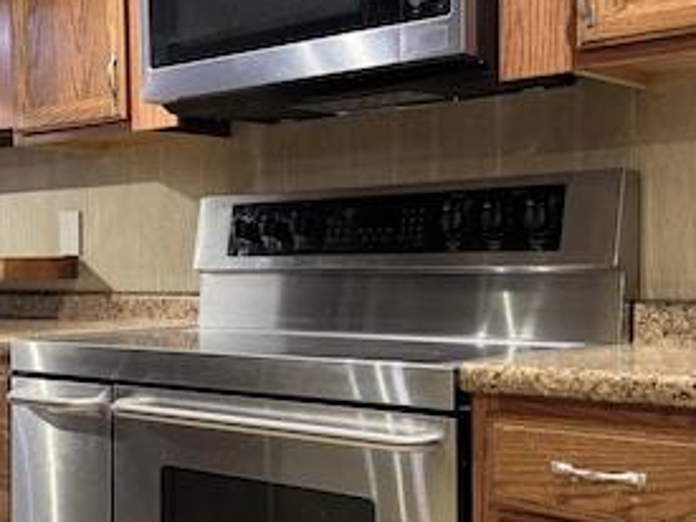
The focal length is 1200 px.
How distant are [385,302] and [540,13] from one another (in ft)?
2.12

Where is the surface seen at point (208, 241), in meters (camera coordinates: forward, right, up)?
(2.64, -0.31, 0.04)

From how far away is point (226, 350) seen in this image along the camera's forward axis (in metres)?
1.98

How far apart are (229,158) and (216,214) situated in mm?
148

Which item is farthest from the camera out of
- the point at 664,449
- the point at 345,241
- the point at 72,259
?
the point at 72,259

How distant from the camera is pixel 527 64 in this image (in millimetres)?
1994

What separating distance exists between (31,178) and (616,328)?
1729mm

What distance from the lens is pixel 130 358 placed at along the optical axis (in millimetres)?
2055

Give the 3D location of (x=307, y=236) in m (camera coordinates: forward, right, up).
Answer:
(2.48, -0.09, 0.05)

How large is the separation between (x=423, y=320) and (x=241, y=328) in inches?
17.5

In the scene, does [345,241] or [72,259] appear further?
[72,259]

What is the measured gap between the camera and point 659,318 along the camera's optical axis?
2114 mm

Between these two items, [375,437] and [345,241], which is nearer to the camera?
[375,437]

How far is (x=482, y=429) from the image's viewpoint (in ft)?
5.47

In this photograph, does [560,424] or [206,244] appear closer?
[560,424]

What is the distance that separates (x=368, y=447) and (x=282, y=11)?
852 mm

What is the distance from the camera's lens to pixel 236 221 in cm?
260

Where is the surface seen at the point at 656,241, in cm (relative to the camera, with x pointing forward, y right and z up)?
(215, 53, 3)

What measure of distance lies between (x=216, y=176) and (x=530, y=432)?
4.32 ft

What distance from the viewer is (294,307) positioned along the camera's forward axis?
8.10 feet

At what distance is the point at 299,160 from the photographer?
2.59 meters

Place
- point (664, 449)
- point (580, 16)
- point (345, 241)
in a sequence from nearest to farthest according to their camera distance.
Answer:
point (664, 449)
point (580, 16)
point (345, 241)

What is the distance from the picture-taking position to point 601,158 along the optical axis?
2.21 m
